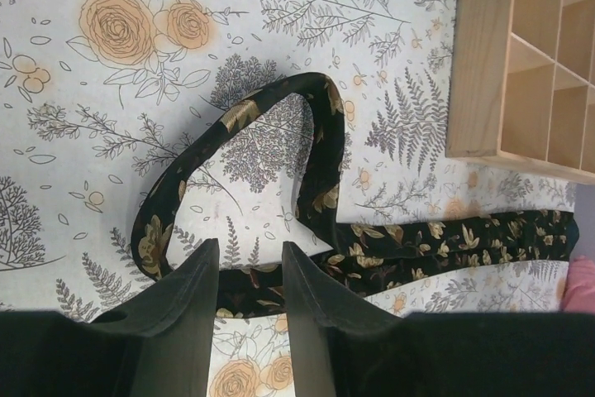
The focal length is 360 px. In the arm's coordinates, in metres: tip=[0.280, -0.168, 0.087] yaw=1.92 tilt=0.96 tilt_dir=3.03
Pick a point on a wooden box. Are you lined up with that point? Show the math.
Wooden box: at (526, 127)
Going straight down, the gripper lands at: (181, 227)
Error right in the picture ~ 0.398 m
Error up in the picture ~ 0.094 m
Picture right, in the arm's axes = (cos(yaw), sin(yaw)) = (cos(1.92), sin(1.92)) = (-0.342, 0.940)
Picture up, in the arm's axes = (-sin(yaw), cos(yaw)) = (-0.940, -0.342)
Move = error right * picture right + error up * picture up = 0.398 * (-0.342, 0.940) + 0.094 * (-0.940, -0.342) = (-0.224, 0.342) m
Goal = tip + move = (0.280, -0.168) + (-0.224, 0.342) = (0.056, 0.174) m
Distance to move = sqrt((-0.224)**2 + 0.342**2) = 0.409 m
Lined up (within 0.02 m)? 0.409 >= 0.02, so no
